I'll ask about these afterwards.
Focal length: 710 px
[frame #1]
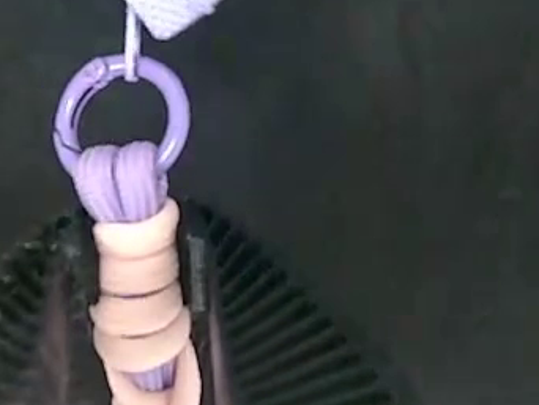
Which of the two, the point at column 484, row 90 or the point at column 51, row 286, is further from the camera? point at column 484, row 90
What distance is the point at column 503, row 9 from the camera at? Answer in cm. 15.5
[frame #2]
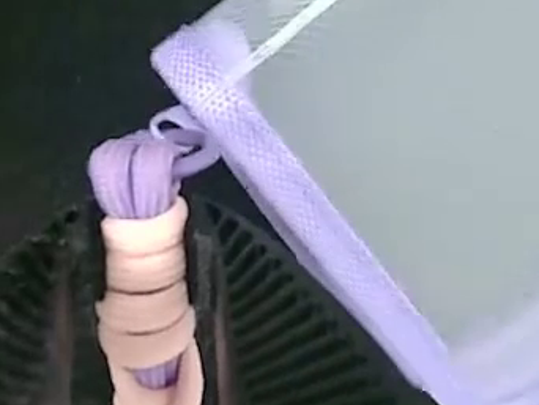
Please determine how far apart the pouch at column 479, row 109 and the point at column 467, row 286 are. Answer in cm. 5.3
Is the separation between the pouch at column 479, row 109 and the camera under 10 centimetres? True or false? false
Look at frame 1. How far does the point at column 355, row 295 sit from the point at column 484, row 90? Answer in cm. 6.1
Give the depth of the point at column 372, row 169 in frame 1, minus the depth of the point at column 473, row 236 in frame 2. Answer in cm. -4.1
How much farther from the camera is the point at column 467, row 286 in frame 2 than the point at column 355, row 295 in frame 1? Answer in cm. 2.9
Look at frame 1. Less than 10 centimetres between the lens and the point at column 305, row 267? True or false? false
